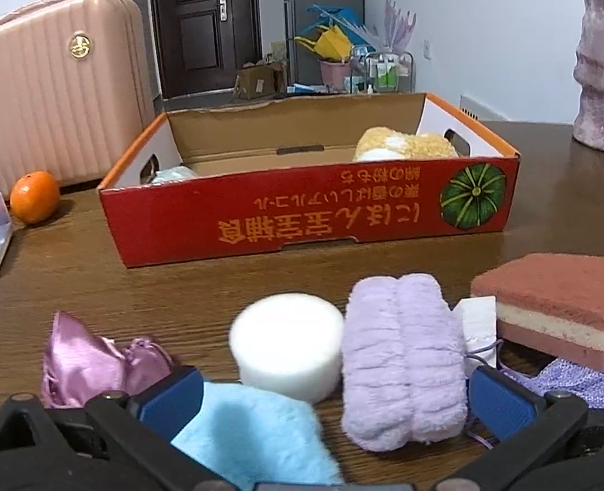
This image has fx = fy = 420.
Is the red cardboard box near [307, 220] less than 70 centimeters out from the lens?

yes

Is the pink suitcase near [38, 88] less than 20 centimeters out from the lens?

no

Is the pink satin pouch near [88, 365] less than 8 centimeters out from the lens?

no

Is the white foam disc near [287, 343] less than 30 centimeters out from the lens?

yes

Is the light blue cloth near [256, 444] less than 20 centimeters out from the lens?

yes

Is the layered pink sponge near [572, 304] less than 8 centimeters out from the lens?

no

